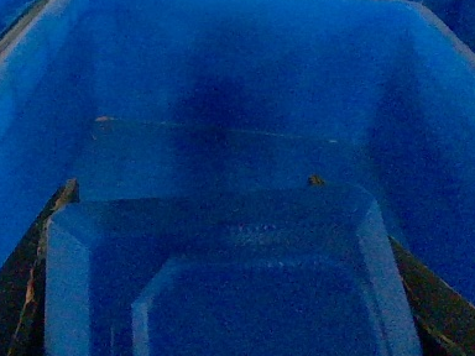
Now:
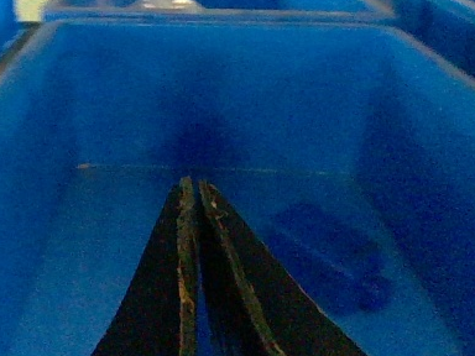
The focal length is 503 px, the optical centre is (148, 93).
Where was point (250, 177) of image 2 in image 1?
[262, 141]
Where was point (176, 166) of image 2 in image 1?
[191, 125]
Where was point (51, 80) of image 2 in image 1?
[73, 38]
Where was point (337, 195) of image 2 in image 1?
[345, 165]
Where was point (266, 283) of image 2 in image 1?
on the gripper
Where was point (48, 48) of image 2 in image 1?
[72, 7]
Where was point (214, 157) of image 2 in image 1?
[229, 119]
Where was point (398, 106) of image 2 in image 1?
[414, 84]
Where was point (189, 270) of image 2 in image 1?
on the gripper
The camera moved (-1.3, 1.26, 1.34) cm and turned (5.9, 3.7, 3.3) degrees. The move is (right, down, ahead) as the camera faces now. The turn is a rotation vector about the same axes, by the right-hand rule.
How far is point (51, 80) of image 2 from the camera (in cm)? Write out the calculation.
Match in image 1: (73, 38)
Lens distortion: small
Corrected for the turn = (73, 38) rotated by (-5.9, -3.7, -3.3) degrees = (38, 95)
Disparity in y = 95 − 80 = 15 px
Pixels from centre = 95 − 93 = 2 px
Depth = (focal length × move down − pixels from centre × move ahead) / disparity = (503 × 1.26 − 2 × 1.34) / 15 = (633.78 − 2.68) / 15 = 631.1 / 15 = 42.1 cm
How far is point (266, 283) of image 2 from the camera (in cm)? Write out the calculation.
Match in image 1: it moves with the camera, so can't triangulate
Depth by eye ≈ 7.1 cm
